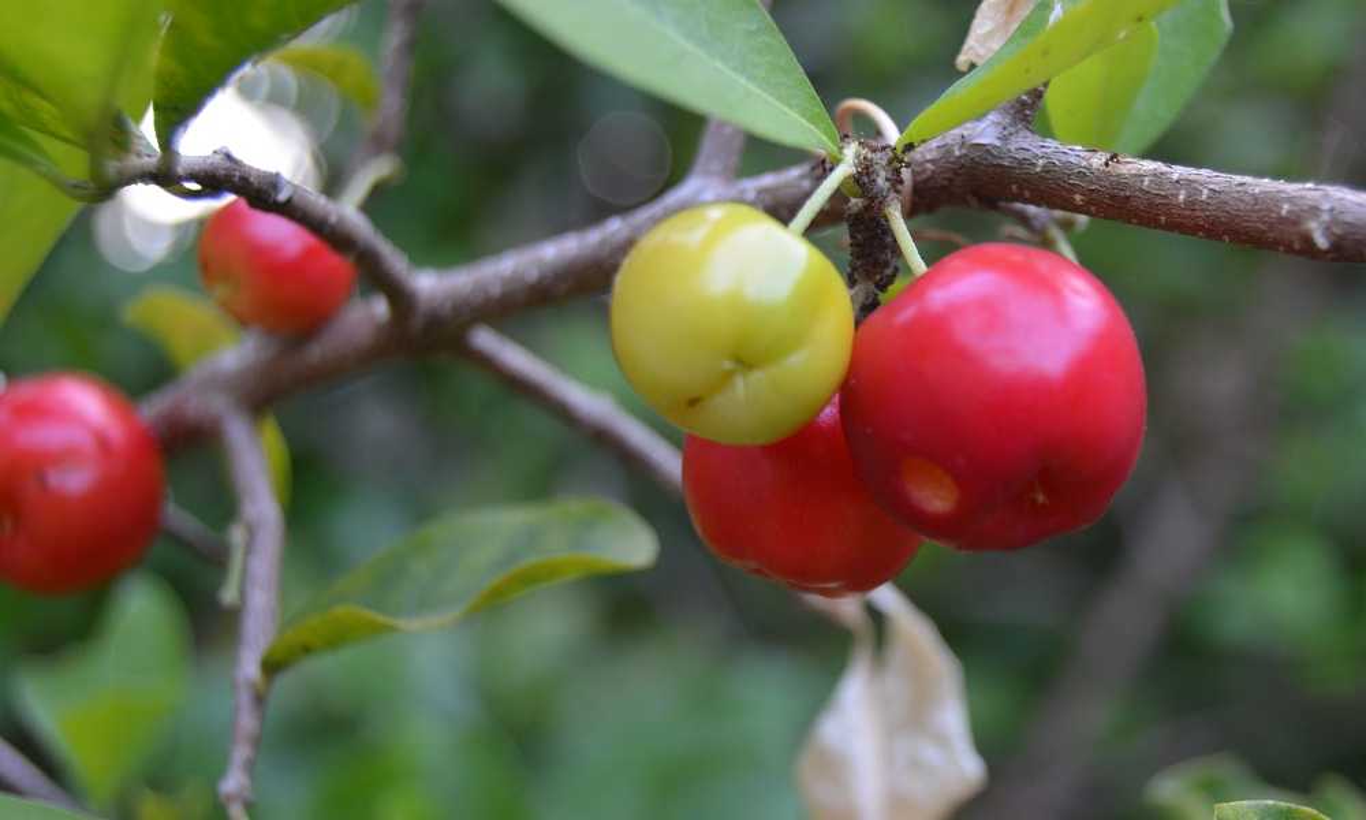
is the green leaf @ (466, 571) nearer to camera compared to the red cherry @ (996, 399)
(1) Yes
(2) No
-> 2
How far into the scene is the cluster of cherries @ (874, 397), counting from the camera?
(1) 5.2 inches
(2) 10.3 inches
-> 1
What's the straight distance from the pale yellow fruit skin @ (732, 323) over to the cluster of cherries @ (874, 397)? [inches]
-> 0.5 inches
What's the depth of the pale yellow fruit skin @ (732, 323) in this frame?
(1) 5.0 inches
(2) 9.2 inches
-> 1
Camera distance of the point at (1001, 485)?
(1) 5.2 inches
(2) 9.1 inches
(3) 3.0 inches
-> 1
